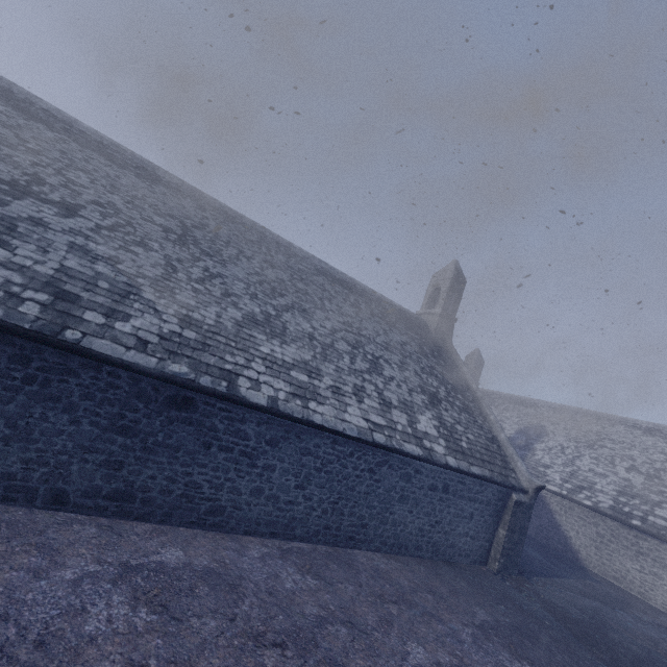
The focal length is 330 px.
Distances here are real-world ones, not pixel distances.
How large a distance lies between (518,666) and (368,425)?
18.2 ft

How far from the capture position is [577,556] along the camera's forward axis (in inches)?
677

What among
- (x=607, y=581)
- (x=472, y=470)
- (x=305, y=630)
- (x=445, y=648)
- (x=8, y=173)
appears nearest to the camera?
(x=305, y=630)

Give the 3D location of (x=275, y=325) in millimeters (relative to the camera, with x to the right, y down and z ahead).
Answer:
(-1710, -231, 9859)

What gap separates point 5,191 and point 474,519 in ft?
51.6

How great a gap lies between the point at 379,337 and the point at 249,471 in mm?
7631

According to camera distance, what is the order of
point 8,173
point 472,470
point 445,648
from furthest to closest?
point 472,470 > point 8,173 > point 445,648

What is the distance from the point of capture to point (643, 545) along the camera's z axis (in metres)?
15.4

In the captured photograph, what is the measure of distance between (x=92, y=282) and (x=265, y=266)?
5.80m

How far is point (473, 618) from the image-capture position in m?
7.77

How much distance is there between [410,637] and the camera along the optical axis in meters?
6.23

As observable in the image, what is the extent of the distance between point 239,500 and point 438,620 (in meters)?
4.98

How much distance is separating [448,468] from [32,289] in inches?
442

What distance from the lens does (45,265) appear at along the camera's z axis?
21.9 feet

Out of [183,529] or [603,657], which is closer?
[183,529]

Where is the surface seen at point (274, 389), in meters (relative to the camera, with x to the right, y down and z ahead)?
(-1.43, 1.36, 8.11)

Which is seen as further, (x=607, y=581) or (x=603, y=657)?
(x=607, y=581)

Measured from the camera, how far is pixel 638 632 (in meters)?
10.8

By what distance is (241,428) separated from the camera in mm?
7504

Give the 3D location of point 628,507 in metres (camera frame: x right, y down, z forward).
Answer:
(14.83, 8.71, 16.73)

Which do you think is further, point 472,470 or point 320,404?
point 472,470

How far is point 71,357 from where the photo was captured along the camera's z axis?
6.06 m

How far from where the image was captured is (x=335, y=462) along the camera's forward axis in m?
8.65
